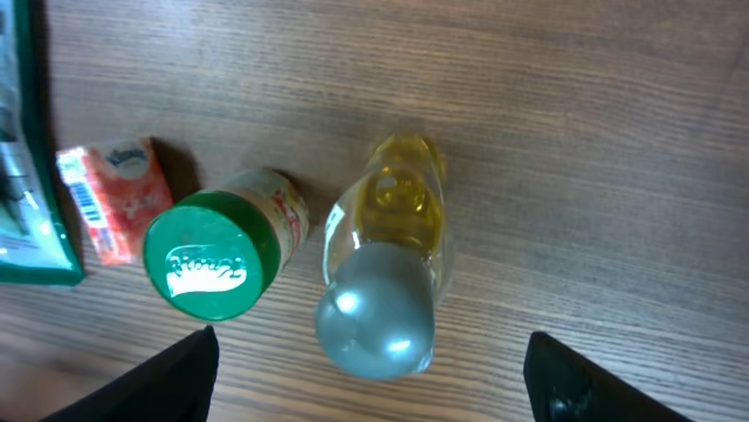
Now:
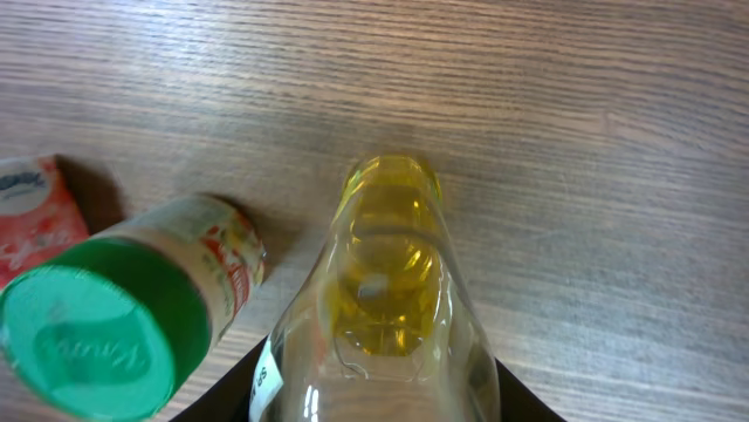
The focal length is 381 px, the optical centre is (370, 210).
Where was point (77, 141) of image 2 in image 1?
[168, 126]
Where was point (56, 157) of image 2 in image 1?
[151, 139]
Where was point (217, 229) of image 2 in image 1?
[280, 191]
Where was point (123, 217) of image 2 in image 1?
[200, 186]
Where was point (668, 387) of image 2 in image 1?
[616, 323]
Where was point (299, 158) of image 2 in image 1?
[338, 142]
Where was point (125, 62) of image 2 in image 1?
[211, 68]
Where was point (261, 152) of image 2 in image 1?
[310, 137]
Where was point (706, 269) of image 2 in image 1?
[641, 229]
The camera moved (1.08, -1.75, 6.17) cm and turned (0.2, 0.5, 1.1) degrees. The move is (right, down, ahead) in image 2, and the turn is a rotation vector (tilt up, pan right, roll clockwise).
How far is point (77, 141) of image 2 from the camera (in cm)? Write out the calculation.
In image 1: (168, 126)
Lens distortion: small
Corrected for the turn = (168, 126) rotated by (-0.2, -0.5, -1.1) degrees = (162, 131)
Disparity in x = 162 - 77 = 85 px
Pixels from centre = 162 - 370 = -208 px
Depth = (focal length · move right - pixels from centre · move ahead) / disparity = (381 · 1.08 - (-208) · 6.17) / 85 = (411.48 - (-1283.36)) / 85 = 1694.84 / 85 = 19.9 cm
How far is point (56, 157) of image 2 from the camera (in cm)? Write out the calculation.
In image 1: (151, 139)
Lens distortion: small
Corrected for the turn = (151, 139) rotated by (-0.2, -0.5, -1.1) degrees = (145, 144)
Disparity in x = 145 - 56 = 89 px
Pixels from centre = 145 - 370 = -225 px
Depth = (focal length · move right - pixels from centre · move ahead) / disparity = (381 · 1.08 - (-225) · 6.17) / 89 = (411.48 - (-1388.25)) / 89 = 1799.73 / 89 = 20.2 cm
